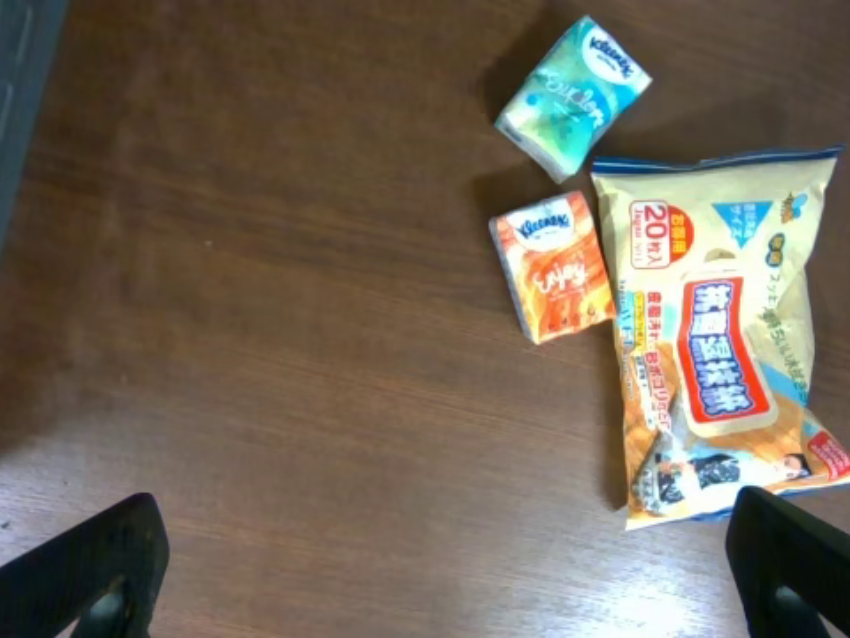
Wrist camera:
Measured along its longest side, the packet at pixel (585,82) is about 74 millimetres.
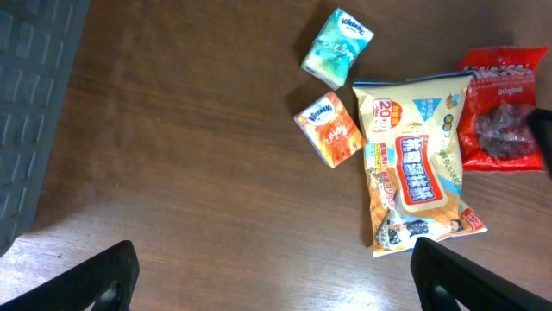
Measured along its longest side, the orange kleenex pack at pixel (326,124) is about 74 millimetres.
